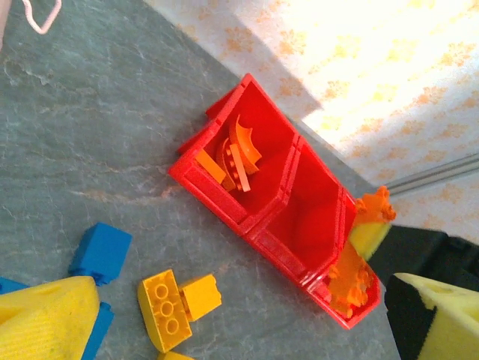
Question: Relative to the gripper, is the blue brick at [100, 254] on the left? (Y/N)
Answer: Y

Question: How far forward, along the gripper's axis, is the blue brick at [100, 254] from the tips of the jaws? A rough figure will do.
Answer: 5 in

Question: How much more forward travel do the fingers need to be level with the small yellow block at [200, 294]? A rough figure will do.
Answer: 6 in

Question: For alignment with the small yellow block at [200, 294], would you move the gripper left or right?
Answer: Left

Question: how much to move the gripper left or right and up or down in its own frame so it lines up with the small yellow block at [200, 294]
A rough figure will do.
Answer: Left by 1 in, down by 6 in

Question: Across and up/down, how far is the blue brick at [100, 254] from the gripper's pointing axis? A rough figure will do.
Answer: Left by 4 in, down by 3 in

